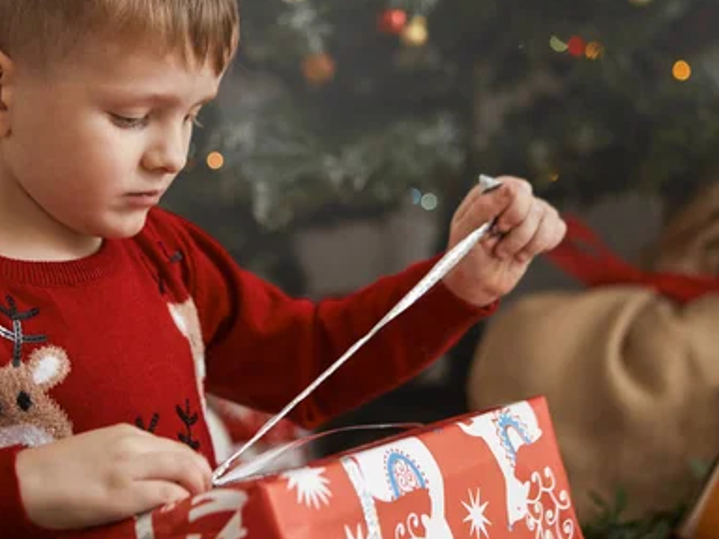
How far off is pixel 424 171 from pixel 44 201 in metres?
0.96

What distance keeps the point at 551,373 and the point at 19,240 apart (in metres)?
0.92

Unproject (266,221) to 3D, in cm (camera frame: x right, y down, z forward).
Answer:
(-14, -7, 154)

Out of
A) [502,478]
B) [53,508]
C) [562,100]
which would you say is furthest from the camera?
[562,100]

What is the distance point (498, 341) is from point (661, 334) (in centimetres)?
23

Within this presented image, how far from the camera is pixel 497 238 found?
0.81m

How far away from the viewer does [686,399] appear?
54.2 inches

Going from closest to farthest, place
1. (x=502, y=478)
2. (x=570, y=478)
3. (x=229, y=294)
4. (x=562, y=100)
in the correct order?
(x=502, y=478) < (x=229, y=294) < (x=570, y=478) < (x=562, y=100)

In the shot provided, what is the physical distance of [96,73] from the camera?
0.62m

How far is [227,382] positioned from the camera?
90 centimetres

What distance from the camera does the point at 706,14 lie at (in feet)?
5.38

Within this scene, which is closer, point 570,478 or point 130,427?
point 130,427

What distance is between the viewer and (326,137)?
1594mm

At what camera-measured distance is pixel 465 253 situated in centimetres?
79

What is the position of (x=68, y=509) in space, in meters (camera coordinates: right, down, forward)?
(-0.15, 0.12, 0.54)

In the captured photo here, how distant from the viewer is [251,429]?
136cm

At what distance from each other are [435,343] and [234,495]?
364 mm

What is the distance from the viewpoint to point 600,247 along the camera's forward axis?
1.55m

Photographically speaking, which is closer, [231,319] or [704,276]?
[231,319]

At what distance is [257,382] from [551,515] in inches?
12.0

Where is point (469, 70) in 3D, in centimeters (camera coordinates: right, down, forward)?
(18, -33, 171)

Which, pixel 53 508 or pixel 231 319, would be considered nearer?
pixel 53 508

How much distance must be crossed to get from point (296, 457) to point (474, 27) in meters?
0.86
